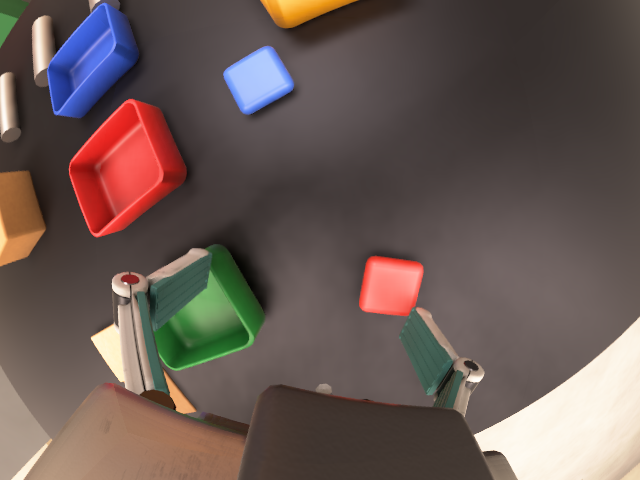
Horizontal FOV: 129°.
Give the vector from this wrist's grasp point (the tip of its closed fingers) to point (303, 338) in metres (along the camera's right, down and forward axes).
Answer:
(-0.005, 0.039, 0.040)

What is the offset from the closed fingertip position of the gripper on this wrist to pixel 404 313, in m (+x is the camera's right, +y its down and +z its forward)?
(0.066, 0.014, 0.017)

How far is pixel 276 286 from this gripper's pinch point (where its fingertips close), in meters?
0.041

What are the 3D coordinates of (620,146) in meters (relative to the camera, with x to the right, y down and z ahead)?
(0.284, -0.088, 0.149)

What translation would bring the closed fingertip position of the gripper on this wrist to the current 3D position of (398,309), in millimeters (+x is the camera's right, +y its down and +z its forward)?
(61, 11, 16)

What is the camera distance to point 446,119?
0.167m

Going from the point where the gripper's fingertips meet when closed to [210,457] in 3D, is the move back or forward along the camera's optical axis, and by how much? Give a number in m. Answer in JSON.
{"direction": "back", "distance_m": 0.134}

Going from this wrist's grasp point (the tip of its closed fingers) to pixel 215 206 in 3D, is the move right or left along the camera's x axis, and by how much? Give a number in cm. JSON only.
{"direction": "left", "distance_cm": 6.7}

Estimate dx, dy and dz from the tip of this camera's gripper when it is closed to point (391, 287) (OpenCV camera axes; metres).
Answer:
(0.054, -0.005, 0.013)

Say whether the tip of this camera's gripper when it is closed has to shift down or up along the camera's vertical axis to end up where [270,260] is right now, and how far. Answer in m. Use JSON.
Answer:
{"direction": "up", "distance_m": 0.022}

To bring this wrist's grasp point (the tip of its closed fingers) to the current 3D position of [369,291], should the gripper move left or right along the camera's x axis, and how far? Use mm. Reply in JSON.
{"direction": "right", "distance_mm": 40}

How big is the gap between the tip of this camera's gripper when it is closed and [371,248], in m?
0.056

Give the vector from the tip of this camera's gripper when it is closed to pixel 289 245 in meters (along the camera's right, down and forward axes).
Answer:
(-0.014, -0.033, 0.026)

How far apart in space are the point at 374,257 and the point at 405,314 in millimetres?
46

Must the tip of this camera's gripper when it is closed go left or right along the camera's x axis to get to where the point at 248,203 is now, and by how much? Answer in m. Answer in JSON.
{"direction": "left", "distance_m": 0.042}

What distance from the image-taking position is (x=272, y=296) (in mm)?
203

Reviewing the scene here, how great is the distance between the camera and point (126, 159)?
0.617ft

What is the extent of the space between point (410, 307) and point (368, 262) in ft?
0.143

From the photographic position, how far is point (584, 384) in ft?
3.286

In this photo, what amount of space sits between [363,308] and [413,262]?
46 millimetres
